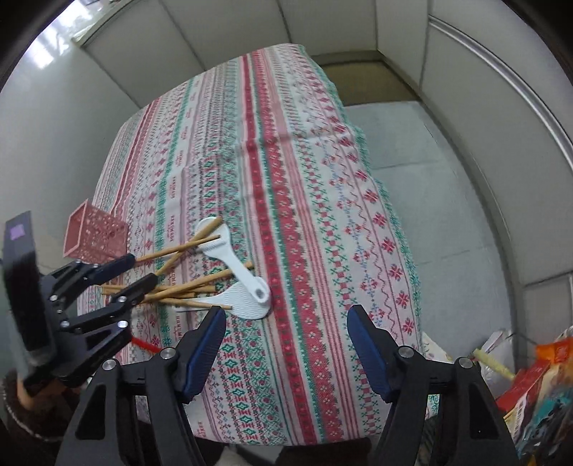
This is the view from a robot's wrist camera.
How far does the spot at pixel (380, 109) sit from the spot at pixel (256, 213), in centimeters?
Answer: 72.3 centimeters
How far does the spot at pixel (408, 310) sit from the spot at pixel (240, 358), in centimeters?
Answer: 18.6 centimeters
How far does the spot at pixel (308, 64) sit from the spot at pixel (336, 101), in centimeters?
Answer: 15.7 centimeters
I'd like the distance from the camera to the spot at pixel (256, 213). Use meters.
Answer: 0.257 meters
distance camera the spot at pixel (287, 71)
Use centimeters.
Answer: 33.5 centimeters
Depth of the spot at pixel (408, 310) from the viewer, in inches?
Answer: 7.7 inches
